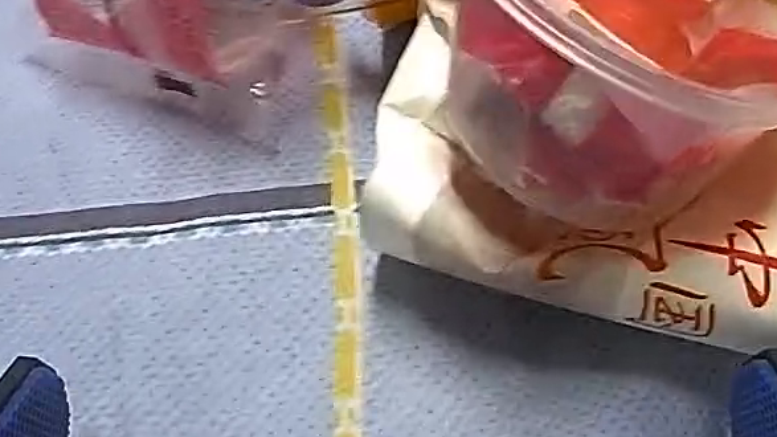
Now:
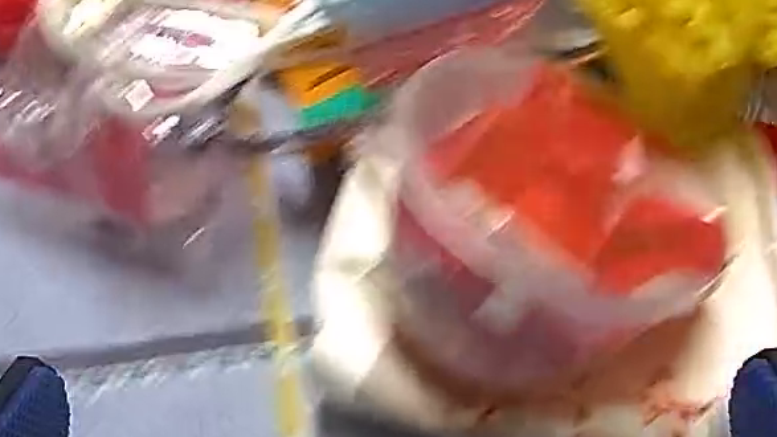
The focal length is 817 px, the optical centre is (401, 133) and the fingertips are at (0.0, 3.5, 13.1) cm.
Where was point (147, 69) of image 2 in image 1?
out of view
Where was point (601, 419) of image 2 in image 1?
[680, 267]
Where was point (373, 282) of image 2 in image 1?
[437, 123]
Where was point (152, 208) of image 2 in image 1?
[215, 60]
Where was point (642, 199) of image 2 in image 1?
[727, 30]
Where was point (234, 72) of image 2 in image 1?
out of view
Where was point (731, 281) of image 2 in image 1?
out of view
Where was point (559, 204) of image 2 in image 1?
[636, 16]
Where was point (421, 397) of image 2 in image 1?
[482, 242]
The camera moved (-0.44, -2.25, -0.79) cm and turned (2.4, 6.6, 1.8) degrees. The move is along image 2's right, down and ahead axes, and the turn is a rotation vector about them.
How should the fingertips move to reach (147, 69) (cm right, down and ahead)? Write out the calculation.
Same point in image 1: out of view, so can't triangulate
Depth ≈ 15.3 cm
Right of the camera = (x − centre x) × depth / focal length = (147 − 401) × 15.3 / 817 = -4.8 cm
Down from the camera = (y − centre y) × depth / focal length = (69 − 133) × 15.3 / 817 = -1.2 cm
Offset = (right, down, depth) − fingertips = (-4.8, -1.2, 15.3) − (0.0, 3.5, 13.1) = (-4.8, -4.7, 2.2) cm
Between the fingers? no
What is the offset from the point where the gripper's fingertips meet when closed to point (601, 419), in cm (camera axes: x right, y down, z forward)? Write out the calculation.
Same point in image 1: (680, 267)
Lens distortion: too large to triangulate
Depth ≈ 12.1 cm
Right of the camera ≈ 3.2 cm
Down from the camera ≈ 4.5 cm
Offset = (right, down, depth) − fingertips = (3.2, 4.5, 12.1) − (0.0, 3.5, 13.1) = (3.2, 1.0, -1.0) cm
Between the fingers? maybe
